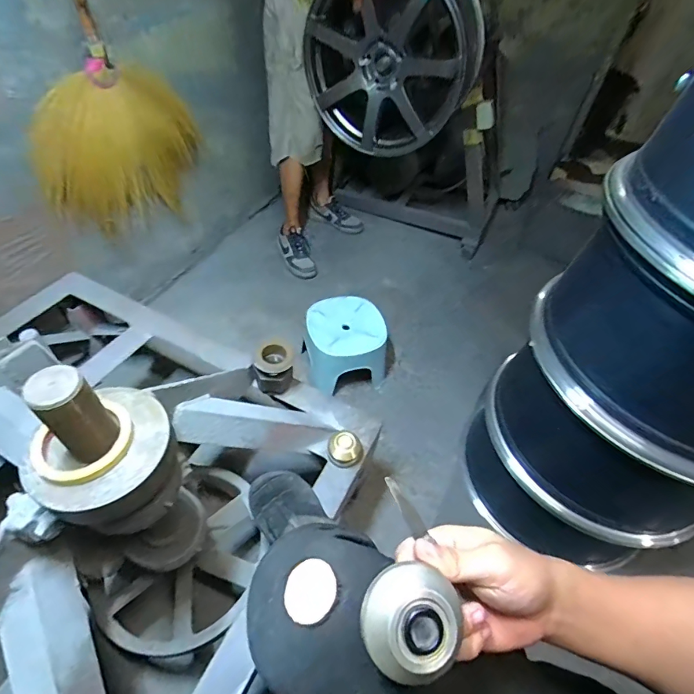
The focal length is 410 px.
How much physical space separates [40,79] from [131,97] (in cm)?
17.4

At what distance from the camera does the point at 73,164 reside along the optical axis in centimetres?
93.9

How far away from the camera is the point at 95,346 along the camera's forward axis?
1100 millimetres

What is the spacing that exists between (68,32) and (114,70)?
9.6 cm

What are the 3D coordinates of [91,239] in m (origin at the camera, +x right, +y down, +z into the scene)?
(-0.659, -0.277, 1.054)

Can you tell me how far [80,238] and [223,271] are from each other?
0.46m

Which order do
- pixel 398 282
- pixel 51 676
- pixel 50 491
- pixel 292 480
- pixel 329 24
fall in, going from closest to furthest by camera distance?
1. pixel 50 491
2. pixel 51 676
3. pixel 292 480
4. pixel 329 24
5. pixel 398 282

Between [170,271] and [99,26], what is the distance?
65.8 cm

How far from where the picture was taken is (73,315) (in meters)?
1.05

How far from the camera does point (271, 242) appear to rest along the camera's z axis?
4.813ft

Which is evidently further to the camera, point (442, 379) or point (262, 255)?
point (262, 255)

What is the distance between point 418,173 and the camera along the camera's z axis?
5.683ft

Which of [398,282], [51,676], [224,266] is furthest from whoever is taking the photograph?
[398,282]

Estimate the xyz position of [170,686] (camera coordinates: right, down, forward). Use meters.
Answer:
(-0.333, 0.641, 0.771)

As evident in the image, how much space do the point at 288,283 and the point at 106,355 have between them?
0.70 metres

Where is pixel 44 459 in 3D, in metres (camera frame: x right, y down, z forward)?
(-0.314, 0.117, 0.425)

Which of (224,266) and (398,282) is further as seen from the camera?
(398,282)

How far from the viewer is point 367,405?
118.9 centimetres

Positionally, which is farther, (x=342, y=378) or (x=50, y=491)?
(x=342, y=378)

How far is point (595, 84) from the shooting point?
4.798ft

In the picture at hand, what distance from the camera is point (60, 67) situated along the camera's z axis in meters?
0.87

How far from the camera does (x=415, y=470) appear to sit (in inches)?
42.29

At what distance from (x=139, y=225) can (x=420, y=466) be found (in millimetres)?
1028
